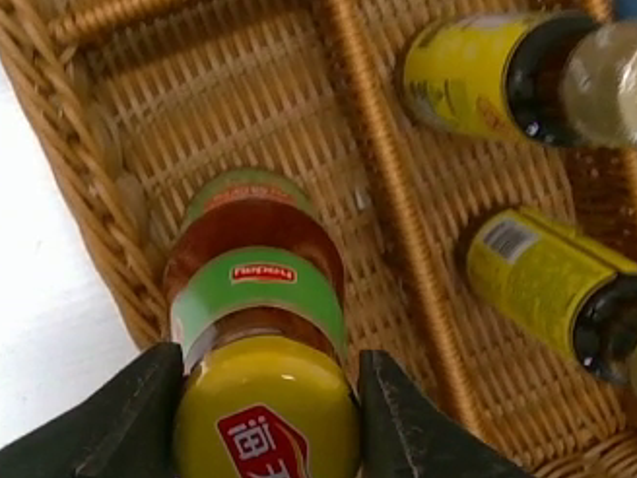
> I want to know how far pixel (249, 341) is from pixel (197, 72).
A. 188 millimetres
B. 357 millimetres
A
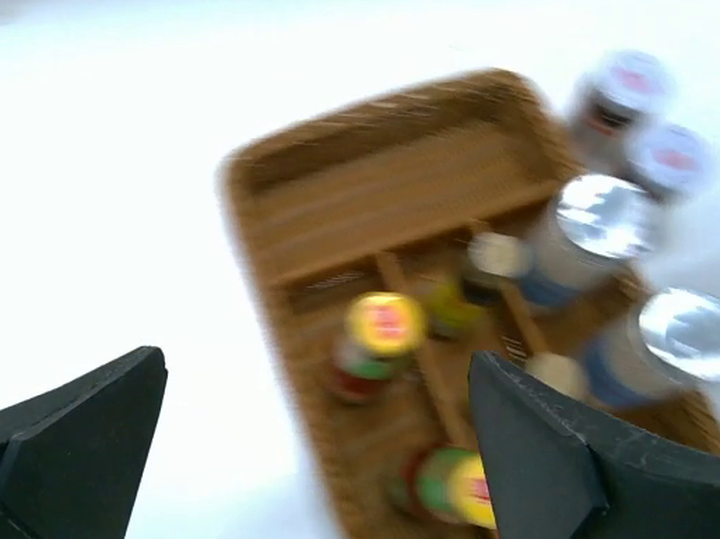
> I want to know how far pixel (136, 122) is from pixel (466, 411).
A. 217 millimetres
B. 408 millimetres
B
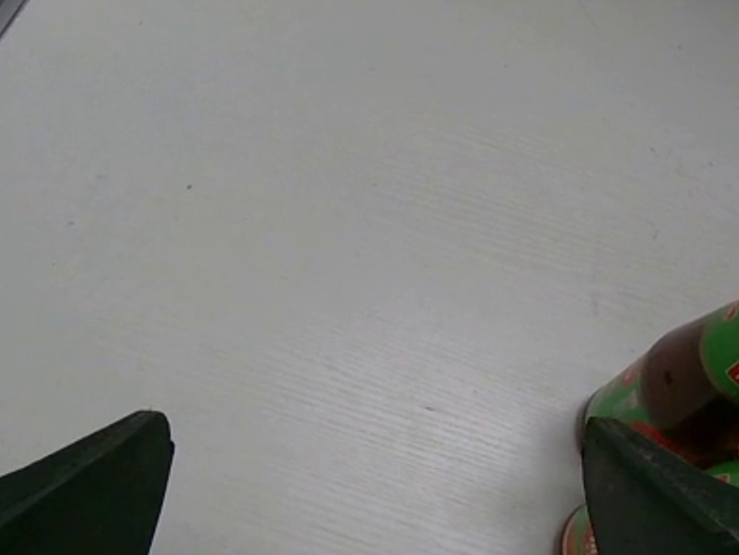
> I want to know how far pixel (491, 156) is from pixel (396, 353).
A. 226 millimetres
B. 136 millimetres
B
